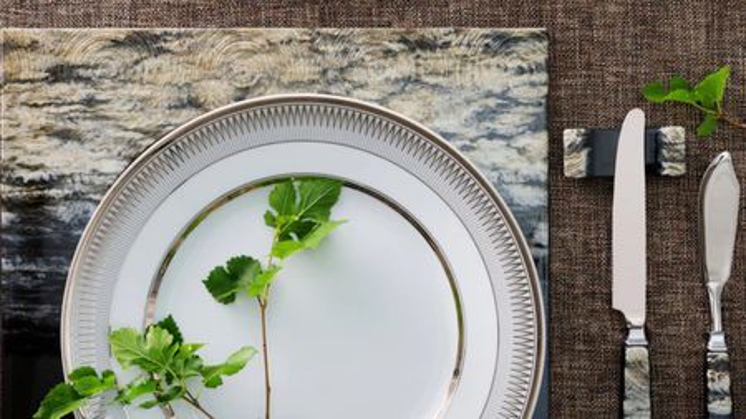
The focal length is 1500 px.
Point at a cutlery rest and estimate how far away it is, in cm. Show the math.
Pixel: (604, 151)
Edge pixels: (564, 153), (685, 149)
Size in pixels = √((685 - 564)² + (153 - 149)²) = 121 px
Real size ≈ 7.6 cm
Depth = focal length × real size / size in pixels = 1500 × 7.6 / 121 = 94.2 cm
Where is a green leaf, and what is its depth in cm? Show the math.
Pixel: (143, 348)
Edge pixels: (110, 343), (174, 351)
Size in pixels = √((174 - 110)² + (351 - 343)²) = 64 px
Real size ≈ 3.8 cm
Depth = focal length × real size / size in pixels = 1500 × 3.8 / 64 = 89.1 cm
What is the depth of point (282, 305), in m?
0.930
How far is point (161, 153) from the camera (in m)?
0.903
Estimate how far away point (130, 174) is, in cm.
90.0
